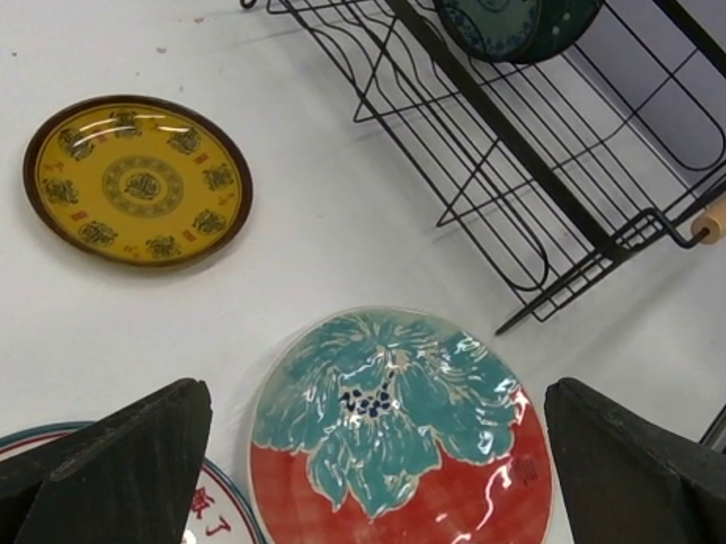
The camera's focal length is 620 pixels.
The side offset from the fingertips to the yellow-brown plate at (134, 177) works out to 19 cm to the left.
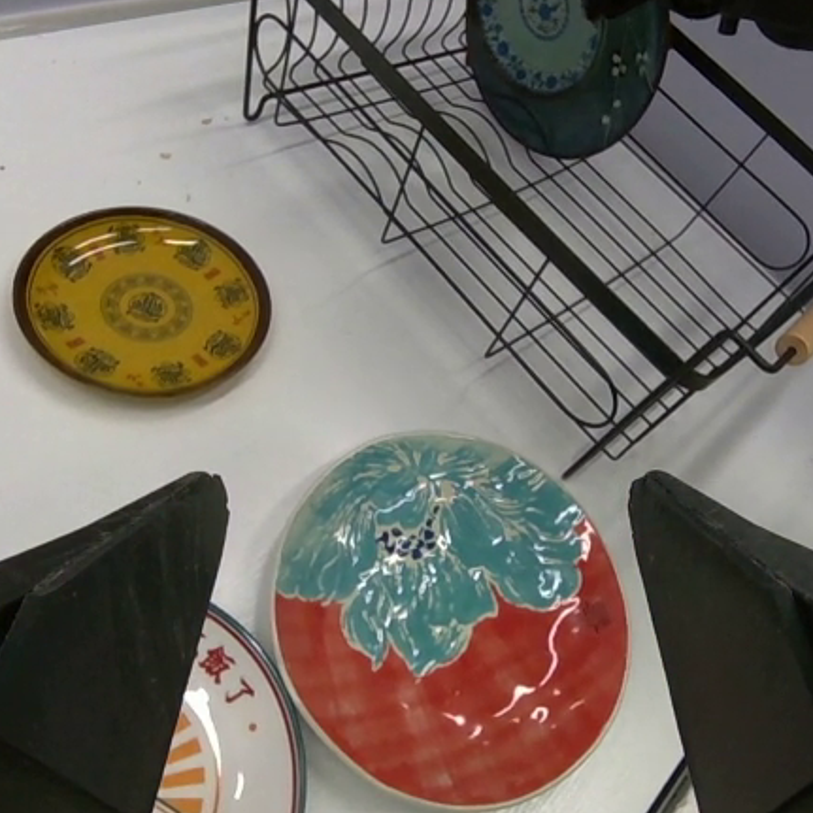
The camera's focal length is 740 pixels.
The side offset from the fingertips to the yellow-brown plate at (138, 300) works out to 20 cm to the left.
